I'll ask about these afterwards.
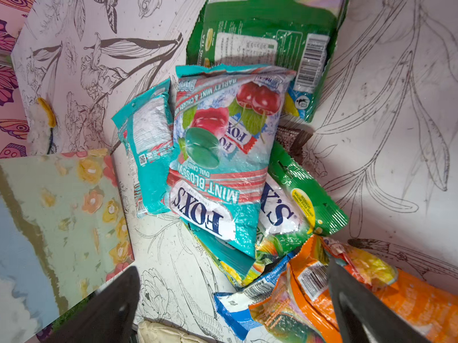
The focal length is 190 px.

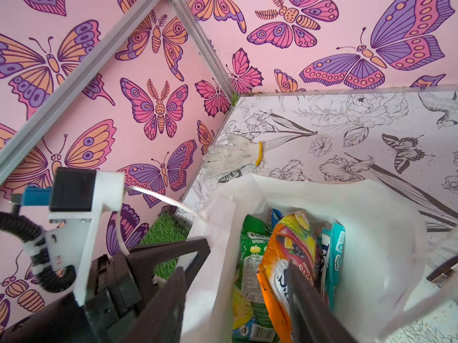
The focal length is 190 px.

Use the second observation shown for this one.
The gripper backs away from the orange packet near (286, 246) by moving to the left.
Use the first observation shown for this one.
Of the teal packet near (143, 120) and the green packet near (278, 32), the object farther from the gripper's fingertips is the teal packet.
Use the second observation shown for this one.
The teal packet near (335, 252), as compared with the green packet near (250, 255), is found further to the right in the image.
